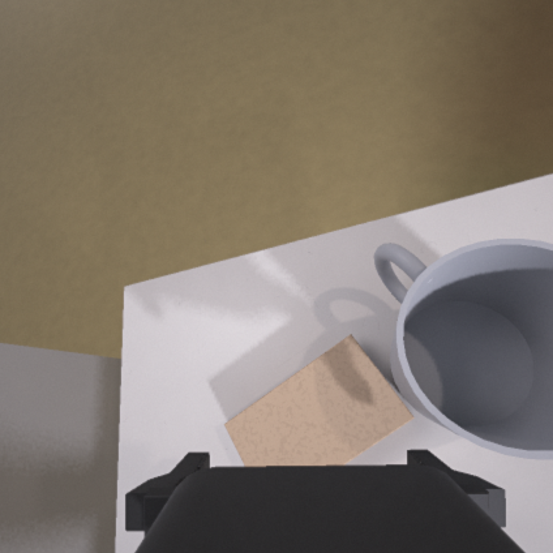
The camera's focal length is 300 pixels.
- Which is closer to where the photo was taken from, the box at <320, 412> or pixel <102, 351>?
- the box at <320, 412>
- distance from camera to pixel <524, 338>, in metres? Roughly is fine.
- around 0.2 m
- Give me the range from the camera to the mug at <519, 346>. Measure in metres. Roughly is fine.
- around 0.2 m
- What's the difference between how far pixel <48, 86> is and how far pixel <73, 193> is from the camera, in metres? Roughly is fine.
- around 0.5 m
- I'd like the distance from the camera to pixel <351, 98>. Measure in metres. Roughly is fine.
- around 1.4 m
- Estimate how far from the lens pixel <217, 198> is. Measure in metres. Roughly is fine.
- around 1.4 m
